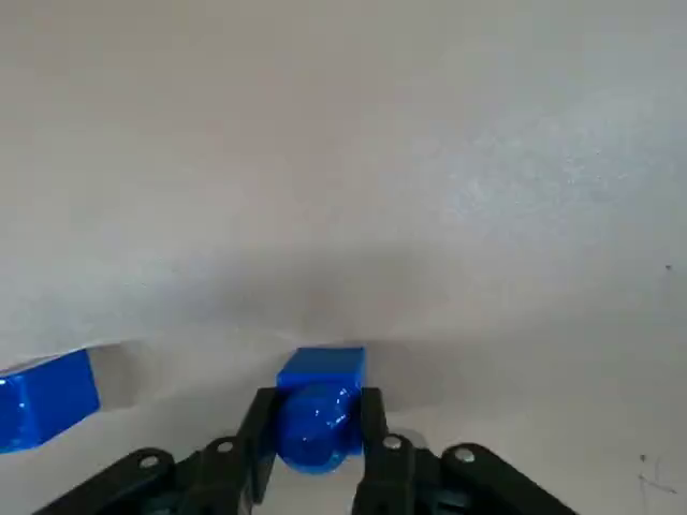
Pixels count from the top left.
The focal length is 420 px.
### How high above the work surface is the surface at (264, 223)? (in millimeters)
It's 0 millimeters up.

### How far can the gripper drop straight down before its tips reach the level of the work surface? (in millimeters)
The tips are 30 millimeters up.

